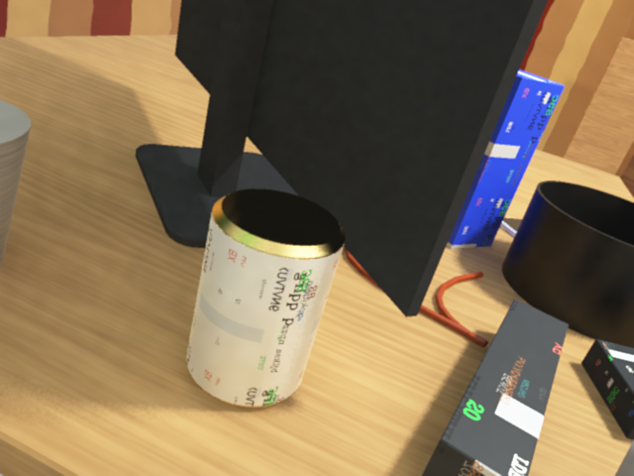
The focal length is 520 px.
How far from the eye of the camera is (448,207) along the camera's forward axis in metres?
0.261

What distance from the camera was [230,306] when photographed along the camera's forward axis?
0.270m

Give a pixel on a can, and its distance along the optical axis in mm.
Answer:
[262, 295], 262 mm

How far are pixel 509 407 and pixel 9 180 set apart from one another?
1.079 ft

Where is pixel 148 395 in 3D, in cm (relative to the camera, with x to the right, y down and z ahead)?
(-9.5, 8.8, 29.2)

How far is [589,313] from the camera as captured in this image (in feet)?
1.542

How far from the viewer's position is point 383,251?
0.309 meters

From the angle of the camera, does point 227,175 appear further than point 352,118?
Yes

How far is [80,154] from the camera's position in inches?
21.73

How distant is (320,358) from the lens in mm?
357

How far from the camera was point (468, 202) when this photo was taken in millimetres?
552

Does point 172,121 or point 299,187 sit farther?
point 172,121

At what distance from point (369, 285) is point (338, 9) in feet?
0.746

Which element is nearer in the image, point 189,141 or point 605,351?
point 605,351

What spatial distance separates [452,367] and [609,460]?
113 mm

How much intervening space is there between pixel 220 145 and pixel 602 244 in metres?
0.354

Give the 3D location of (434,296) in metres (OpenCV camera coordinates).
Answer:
(0.107, 0.053, 0.474)

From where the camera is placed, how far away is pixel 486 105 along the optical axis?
239mm

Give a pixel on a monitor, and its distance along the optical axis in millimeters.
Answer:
(346, 118), 345 millimeters
